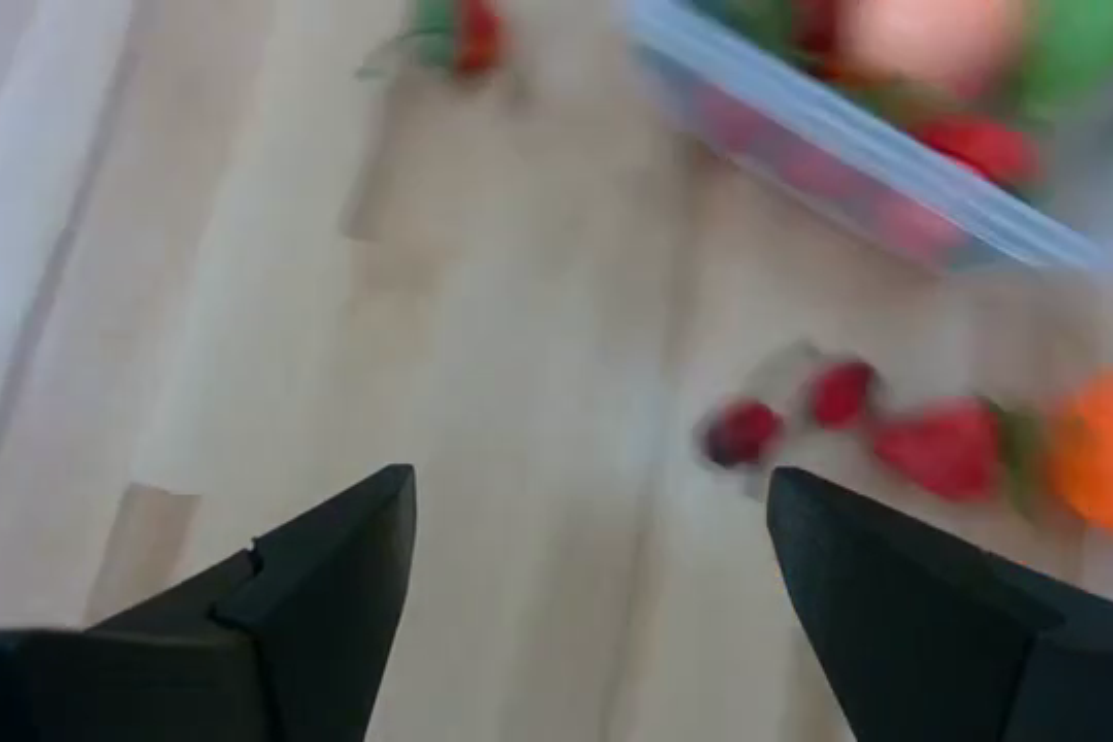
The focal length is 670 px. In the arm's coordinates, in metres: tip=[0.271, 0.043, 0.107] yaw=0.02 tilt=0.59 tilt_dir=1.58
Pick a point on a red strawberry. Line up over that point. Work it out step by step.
Red strawberry: pixel (936, 444)
Spot straight below the gripper: (563, 518)
Offset right in the image: about 0.110 m
Offset up in the image: about 0.021 m
Image right, in the arm's axes = (cos(yaw), sin(yaw)) = (cos(0.02), sin(0.02)) = (1.000, 0.020)
Image up, in the arm's axes = (-sin(yaw), cos(yaw)) = (-0.020, 1.000)
Move = offset right * image right + offset up * image up = 0.110 * (1.000, 0.020) + 0.021 * (-0.020, 1.000) = (0.110, 0.023) m
New position = tip + move = (0.271, 0.043) + (0.110, 0.023) = (0.381, 0.066) m
Length of the move = sqrt(0.110^2 + 0.023^2) = 0.112 m
Already lined up (within 0.02 m)? 0.112 >= 0.02, so no
